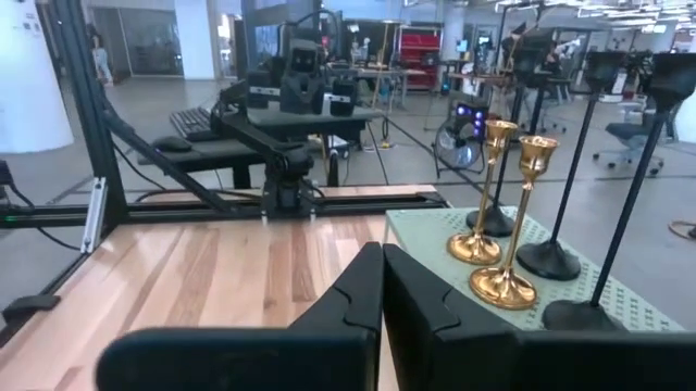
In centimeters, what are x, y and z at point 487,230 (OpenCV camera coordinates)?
(18.4, 4.5, 46.6)

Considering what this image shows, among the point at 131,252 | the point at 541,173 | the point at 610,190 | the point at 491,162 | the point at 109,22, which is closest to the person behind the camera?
the point at 541,173

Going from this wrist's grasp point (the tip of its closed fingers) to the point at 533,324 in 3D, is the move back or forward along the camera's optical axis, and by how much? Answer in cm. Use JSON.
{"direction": "forward", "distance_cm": 21.4}

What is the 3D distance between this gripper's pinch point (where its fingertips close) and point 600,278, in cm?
28.7

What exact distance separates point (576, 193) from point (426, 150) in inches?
64.12

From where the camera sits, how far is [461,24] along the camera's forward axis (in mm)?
5073

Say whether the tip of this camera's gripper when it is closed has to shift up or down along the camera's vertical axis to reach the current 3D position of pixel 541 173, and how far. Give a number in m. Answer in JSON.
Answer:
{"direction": "up", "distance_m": 0.040}

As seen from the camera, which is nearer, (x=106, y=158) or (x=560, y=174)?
(x=106, y=158)

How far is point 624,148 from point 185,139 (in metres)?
4.835

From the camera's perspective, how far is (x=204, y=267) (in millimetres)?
612

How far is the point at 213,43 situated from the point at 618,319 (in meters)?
5.669

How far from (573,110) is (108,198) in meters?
5.837

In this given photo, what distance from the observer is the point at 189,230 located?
728mm

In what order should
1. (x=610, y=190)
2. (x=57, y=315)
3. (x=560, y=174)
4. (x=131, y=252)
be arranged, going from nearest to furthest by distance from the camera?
1. (x=57, y=315)
2. (x=131, y=252)
3. (x=610, y=190)
4. (x=560, y=174)

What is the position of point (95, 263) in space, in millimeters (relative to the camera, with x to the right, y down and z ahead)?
(-442, 116, 610)

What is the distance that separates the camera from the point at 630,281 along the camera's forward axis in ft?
6.557

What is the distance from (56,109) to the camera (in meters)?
3.520

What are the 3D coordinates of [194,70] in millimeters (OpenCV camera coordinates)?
(-2228, -1834, 5066)

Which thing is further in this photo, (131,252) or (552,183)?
(552,183)

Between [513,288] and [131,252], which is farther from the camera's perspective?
[131,252]

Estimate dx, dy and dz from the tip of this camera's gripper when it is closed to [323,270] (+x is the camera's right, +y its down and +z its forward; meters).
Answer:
(-0.054, 0.111, 0.509)

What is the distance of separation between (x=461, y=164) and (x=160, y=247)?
332.6 cm

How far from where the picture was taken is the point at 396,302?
0.081 metres

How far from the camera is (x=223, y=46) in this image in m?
5.045

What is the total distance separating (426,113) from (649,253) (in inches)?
135.62

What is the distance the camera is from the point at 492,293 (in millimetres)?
347

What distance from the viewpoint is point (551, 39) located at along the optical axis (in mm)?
3813
